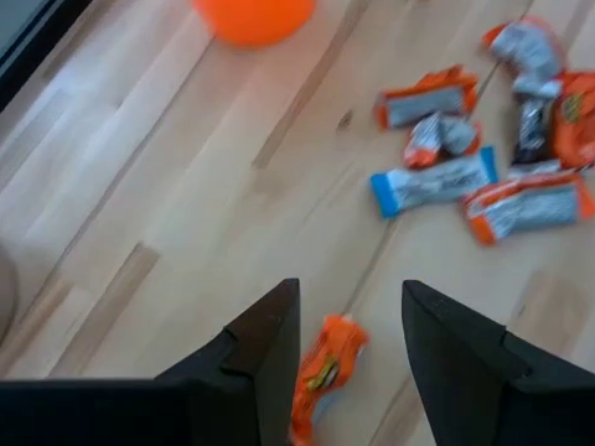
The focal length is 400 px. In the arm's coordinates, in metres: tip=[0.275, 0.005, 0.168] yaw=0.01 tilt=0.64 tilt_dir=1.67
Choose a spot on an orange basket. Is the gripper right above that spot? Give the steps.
Orange basket: pixel (251, 22)
Where the gripper would land: (348, 326)
Gap right in the picture ≈ -0.073 m
Gap up in the picture ≈ 0.231 m
Picture right, in the arm's axes = (cos(yaw), sin(yaw)) = (cos(0.01), sin(0.01)) = (1.000, 0.010)
Picture up, in the arm's axes = (-sin(yaw), cos(yaw)) = (-0.010, 1.000)
Move = gap right × picture right + gap up × picture up = -0.073 × (1.000, 0.010) + 0.231 × (-0.010, 1.000) = (-0.075, 0.230) m
New position = tip + move = (0.275, 0.005) + (-0.075, 0.230) = (0.200, 0.235) m
Length of the move = √((-0.075)² + 0.230²) = 0.242 m
Lined up (within 0.02 m)? 0.242 ≥ 0.02, so no
